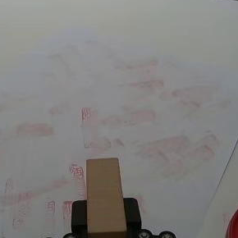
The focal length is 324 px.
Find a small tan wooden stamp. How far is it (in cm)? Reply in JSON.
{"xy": [103, 188], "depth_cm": 16.9}
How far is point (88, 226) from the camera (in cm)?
15.5
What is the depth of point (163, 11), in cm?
37.0
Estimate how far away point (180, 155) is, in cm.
22.7
